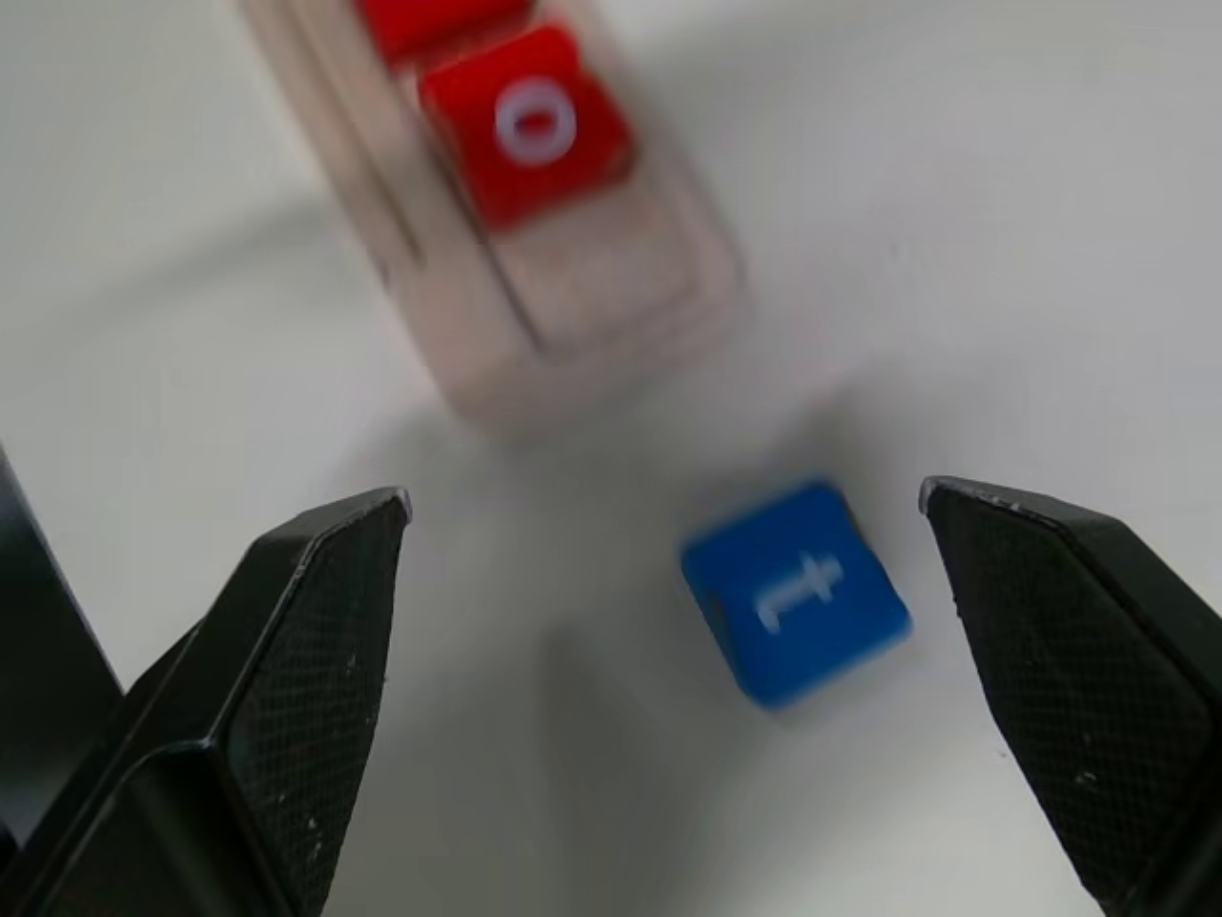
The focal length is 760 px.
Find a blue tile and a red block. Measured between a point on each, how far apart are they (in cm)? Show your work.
Blue tile: at (795, 597), depth ≈ 12.8 cm
Red block: at (531, 128), depth ≈ 14.0 cm
Gap in the image plane ≈ 9.7 cm
Depth gap = 14.0 − 12.8 = 1.2 cm
Total distance = √(gap in the image plane² + depth gap²) = √(9.7² + 1.2²) = 9.8 cm
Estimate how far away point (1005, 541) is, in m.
0.084
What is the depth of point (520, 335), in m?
0.143
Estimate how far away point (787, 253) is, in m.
0.156
